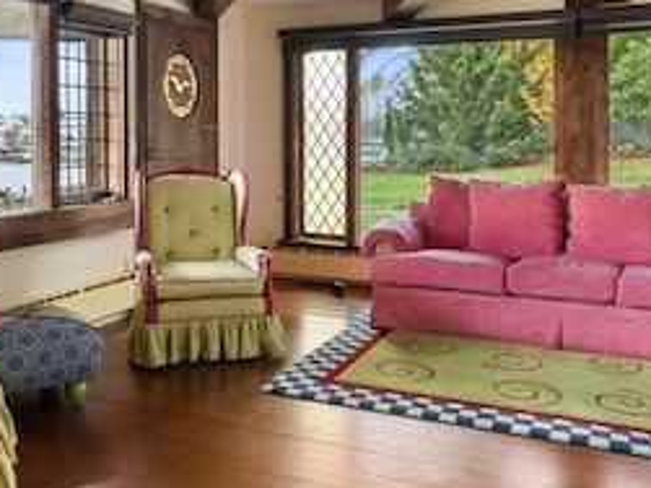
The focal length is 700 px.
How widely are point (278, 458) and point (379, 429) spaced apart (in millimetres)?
490

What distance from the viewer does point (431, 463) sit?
2760 mm

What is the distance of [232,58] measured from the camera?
5.64 metres

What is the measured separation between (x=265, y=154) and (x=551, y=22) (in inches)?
96.8

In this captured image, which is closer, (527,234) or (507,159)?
(527,234)

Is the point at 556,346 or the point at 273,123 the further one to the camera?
the point at 273,123

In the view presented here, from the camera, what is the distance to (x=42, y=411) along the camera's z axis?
3.13m

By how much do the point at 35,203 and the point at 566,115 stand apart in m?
3.69

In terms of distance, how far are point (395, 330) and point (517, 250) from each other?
0.91m

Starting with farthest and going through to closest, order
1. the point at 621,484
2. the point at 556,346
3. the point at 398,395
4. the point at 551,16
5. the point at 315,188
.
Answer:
the point at 315,188 > the point at 551,16 > the point at 556,346 > the point at 398,395 > the point at 621,484

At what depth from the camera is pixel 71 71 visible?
13.7 ft

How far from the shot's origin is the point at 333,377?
3603 mm

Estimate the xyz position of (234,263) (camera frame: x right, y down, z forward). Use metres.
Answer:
(-0.55, 0.09, 4.09)

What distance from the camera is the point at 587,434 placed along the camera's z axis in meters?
3.06

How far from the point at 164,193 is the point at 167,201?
0.05m

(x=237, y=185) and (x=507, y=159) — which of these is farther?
(x=507, y=159)

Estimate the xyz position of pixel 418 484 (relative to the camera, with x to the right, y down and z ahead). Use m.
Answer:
(0.30, 0.80, 2.61)

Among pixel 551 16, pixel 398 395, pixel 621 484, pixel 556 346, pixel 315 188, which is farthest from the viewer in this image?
pixel 315 188

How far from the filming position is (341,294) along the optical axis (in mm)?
5479

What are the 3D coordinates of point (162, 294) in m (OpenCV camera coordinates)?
(-0.87, 0.25, 3.66)

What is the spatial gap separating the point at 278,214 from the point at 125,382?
9.05 feet

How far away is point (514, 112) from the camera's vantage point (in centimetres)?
667

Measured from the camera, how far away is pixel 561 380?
12.1 feet
